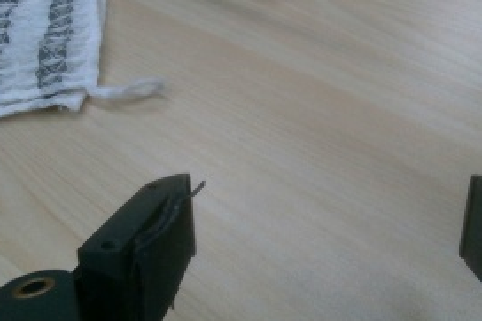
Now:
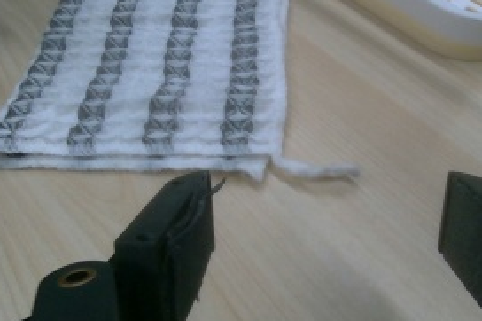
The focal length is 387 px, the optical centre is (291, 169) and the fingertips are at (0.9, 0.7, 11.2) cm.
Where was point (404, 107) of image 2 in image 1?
[211, 32]
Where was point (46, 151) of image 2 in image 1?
out of view
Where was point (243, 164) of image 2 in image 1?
[59, 99]
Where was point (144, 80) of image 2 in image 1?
out of view
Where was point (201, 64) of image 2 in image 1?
[19, 29]
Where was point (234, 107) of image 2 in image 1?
[48, 54]
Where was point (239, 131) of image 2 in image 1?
[53, 73]
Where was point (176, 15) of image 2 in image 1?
out of view
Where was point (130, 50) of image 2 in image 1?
out of view
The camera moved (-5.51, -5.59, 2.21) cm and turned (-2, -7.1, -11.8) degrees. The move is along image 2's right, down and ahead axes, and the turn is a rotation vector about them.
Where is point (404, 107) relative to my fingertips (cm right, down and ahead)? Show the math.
In image 1: (211, 32)
Lens distortion: small
Without the rotation = (211, 32) rotated by (2, 7.1, 11.8) degrees = (290, 10)
Parallax in x = 290 - 404 = -114 px
Pixels from centre = 290 - 291 = -1 px
Depth = (focal length * move right - pixels from centre * move ahead) / parallax = (387 * (-5.51) - (-1) * 2.21) / (-114) = (-2132.37 - (-2.21)) / (-114) = -2130.16 / (-114) = 18.7 cm
Right of the camera = (x - centre x) * depth / focal length = (404 - 291) * 18.7 / 387 = 5.5 cm
Down from the camera = (y - centre y) * depth / focal length = (107 - 169) * 18.7 / 387 = -3.0 cm
From the fingertips = (right, down, depth) - fingertips = (5.5, -3.0, 18.7) - (0.9, 0.7, 11.2) = (4.6, -3.7, 7.5) cm
If I closed now, would that point be between the fingertips? no
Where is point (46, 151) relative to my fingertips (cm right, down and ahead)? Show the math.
In image 1: out of view, so can't triangulate
Estimated depth: about 17.2 cm
Right of the camera = (x - centre x) * depth / focal length = (46 - 291) * 17.2 / 387 = -10.9 cm
Down from the camera = (y - centre y) * depth / focal length = (151 - 169) * 17.2 / 387 = -0.8 cm
From the fingertips = (right, down, depth) - fingertips = (-10.9, -0.8, 17.2) - (0.9, 0.7, 11.2) = (-11.8, -1.5, 6.0) cm
If I closed now, would that point be between the fingertips? no
